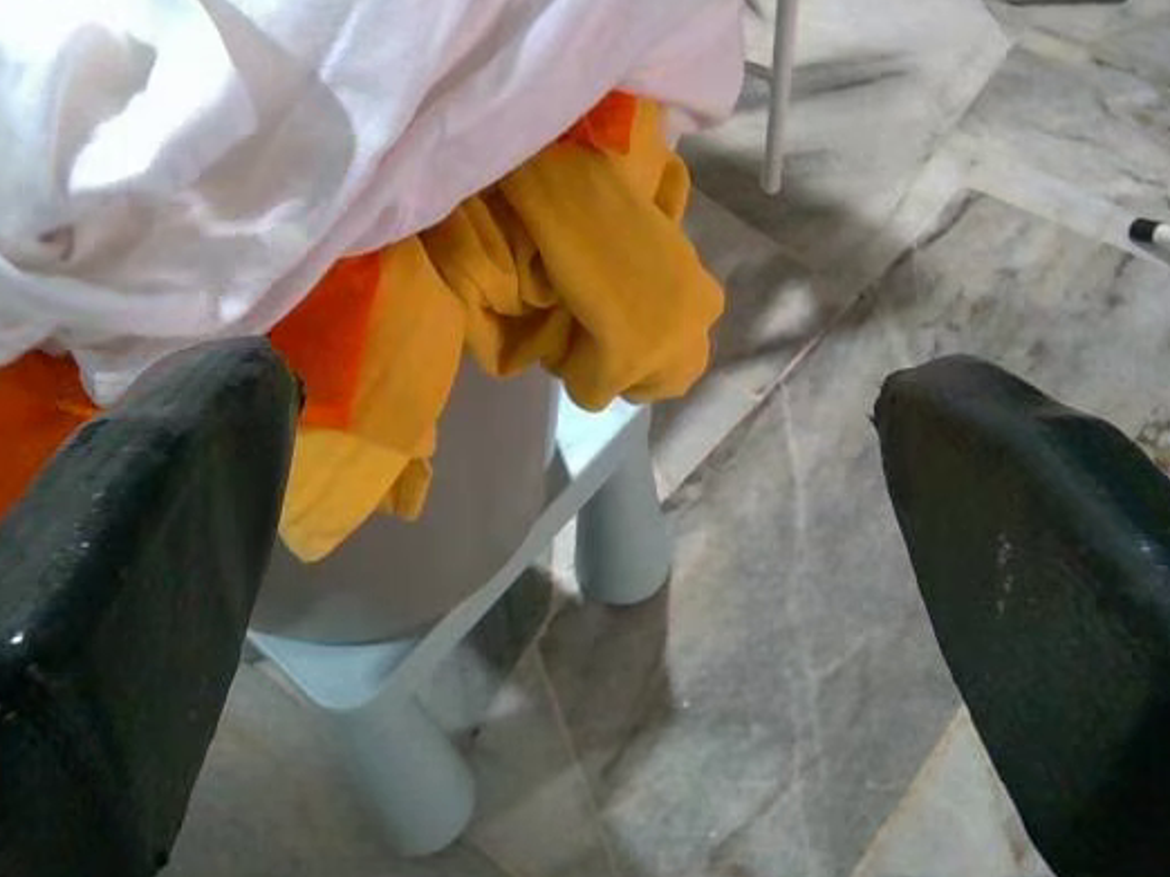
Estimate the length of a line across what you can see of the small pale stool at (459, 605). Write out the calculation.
Actual size ≈ 28.0 cm
Endpoints: (336, 729), (648, 417)
Size in pixels = √((648 − 336)² + (729 − 417)²) = 441 px
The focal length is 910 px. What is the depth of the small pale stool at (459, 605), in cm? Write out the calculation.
Distance = focal length × actual size / size in pixels = 910 × 28.0 / 441 = 57.8 cm
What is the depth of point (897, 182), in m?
1.148
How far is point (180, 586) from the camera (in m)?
0.071
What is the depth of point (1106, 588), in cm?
6.3
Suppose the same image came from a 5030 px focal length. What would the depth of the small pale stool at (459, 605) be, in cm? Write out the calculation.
Distance = focal length × actual size / size in pixels = 5030 × 28.0 / 441 = 319.4 cm
